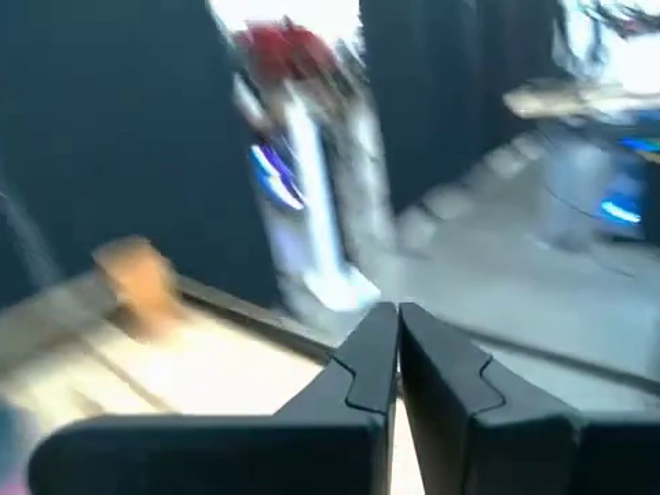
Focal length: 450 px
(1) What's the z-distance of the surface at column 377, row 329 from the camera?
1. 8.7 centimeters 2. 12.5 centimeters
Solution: 1. 8.7 centimeters
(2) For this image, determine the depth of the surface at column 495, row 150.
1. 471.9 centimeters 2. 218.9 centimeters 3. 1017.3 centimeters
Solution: 2. 218.9 centimeters
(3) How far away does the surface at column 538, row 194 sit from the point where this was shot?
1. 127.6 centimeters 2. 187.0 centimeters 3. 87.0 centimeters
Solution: 2. 187.0 centimeters
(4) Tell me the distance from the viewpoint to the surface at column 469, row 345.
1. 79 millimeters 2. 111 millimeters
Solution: 1. 79 millimeters
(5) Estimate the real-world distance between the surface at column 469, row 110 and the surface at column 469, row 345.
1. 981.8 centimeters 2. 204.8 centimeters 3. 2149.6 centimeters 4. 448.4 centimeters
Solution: 2. 204.8 centimeters
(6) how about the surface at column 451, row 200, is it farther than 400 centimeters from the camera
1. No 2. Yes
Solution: 1. No
